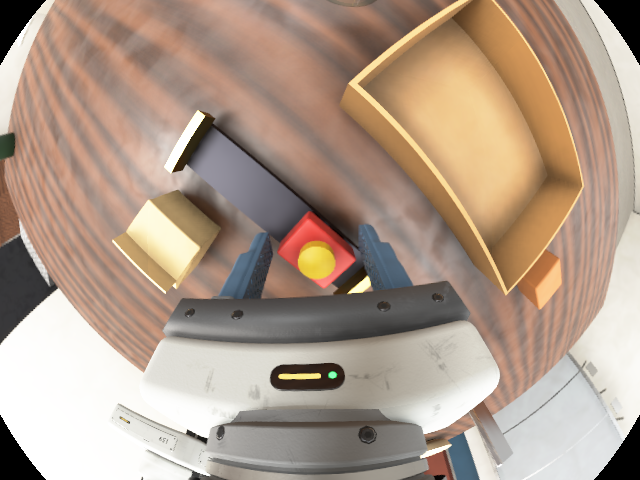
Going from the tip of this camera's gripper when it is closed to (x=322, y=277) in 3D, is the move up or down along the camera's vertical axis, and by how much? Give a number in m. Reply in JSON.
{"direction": "down", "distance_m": 0.025}

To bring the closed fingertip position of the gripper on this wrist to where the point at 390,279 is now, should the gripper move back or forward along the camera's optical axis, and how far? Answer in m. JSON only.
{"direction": "back", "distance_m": 0.064}

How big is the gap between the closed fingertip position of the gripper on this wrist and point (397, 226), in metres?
0.07

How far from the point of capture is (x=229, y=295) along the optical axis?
0.10 meters

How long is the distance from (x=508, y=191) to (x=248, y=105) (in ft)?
0.78

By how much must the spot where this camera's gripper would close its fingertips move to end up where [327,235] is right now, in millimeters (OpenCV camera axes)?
(9, -3, -21)

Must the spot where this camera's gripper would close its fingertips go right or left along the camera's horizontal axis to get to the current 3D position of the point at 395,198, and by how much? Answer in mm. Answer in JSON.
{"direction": "right", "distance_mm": 63}

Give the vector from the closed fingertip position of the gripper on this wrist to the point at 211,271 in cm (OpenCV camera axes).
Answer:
(-9.8, 3.0, 2.5)

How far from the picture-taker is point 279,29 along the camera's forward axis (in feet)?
0.36

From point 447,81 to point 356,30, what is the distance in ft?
0.26

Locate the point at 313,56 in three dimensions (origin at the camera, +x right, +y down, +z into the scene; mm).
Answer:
(-5, -133, 120)

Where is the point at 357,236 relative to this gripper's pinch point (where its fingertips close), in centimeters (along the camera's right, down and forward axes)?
(3.4, -0.3, 1.1)

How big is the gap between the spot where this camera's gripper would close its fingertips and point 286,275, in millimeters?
47

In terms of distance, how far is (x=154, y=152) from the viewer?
0.472 feet

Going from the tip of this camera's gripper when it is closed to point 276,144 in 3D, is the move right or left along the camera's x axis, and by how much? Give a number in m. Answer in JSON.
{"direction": "left", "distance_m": 0.027}

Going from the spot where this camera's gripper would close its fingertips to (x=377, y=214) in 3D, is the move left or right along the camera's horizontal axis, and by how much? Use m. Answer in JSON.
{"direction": "right", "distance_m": 0.049}

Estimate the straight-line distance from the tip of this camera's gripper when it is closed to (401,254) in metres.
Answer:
0.08

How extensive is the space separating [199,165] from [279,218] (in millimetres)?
75

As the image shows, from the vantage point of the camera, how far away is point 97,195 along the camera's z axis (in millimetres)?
155

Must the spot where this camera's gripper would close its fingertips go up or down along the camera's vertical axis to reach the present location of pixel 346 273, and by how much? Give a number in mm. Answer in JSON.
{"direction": "down", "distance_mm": 27}
